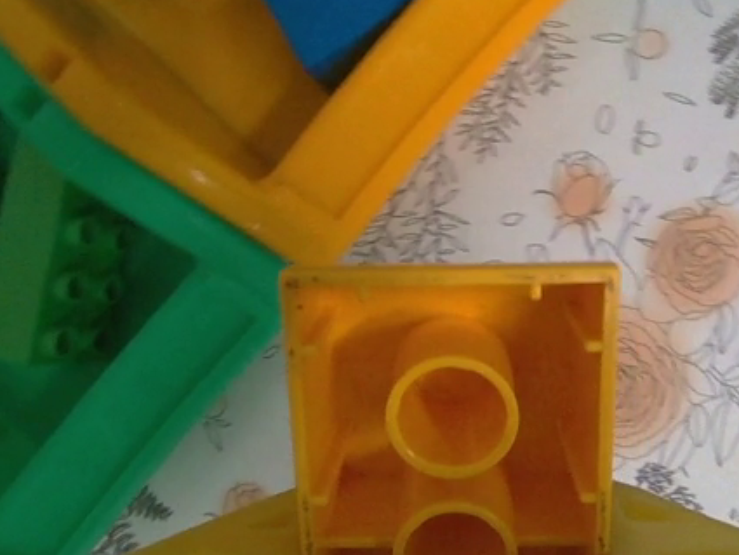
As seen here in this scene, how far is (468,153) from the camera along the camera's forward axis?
0.20 meters

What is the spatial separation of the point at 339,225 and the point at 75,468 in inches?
3.64

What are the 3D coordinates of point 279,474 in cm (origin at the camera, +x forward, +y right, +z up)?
(21.1, -2.7, -6.0)

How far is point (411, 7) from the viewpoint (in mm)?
162

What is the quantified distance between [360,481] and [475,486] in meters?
0.01

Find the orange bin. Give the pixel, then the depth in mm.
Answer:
[407,79], 166 mm

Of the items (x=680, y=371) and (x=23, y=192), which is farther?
(x=23, y=192)

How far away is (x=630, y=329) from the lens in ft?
0.61

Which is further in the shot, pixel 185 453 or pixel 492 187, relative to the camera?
pixel 185 453

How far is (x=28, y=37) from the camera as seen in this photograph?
0.15 m

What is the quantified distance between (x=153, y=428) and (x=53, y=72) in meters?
0.09

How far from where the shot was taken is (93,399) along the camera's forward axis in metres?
0.18

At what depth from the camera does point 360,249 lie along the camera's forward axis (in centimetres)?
20.9

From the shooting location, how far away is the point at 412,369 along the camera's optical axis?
0.07m

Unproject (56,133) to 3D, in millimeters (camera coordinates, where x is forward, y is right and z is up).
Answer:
(146, -64, 30)

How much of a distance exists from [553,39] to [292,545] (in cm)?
17.0

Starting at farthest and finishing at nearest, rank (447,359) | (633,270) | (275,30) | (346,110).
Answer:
(275,30), (633,270), (346,110), (447,359)

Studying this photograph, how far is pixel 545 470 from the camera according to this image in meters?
0.08

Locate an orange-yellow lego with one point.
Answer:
[451,374]
